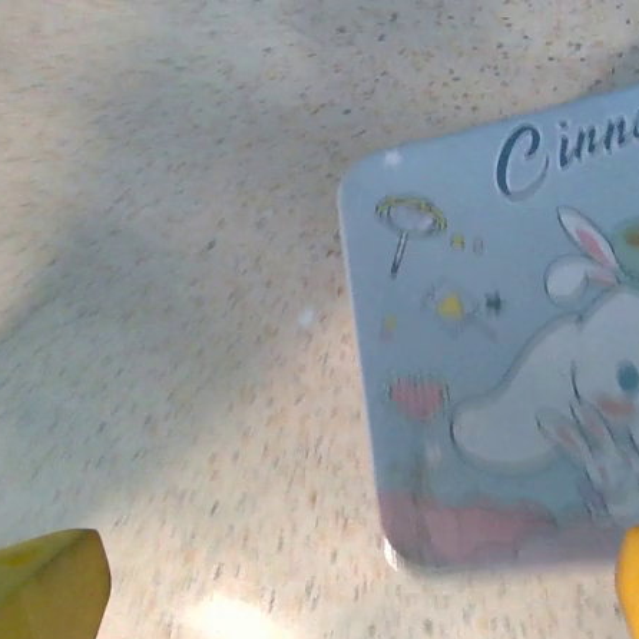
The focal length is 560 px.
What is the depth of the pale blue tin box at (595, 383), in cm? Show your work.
Physical span ≈ 12.4 cm
Edge pixels: (572, 104), (610, 551)
Span in pixels = sqrt((610 - 572)^2 + (551 - 104)^2) = 449 px
Depth = focal length * physical span / span in pixels = 560 * 12.4 / 449 = 15.5 cm
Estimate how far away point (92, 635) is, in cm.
9.1
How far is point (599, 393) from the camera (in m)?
0.148
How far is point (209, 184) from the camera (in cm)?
28.2
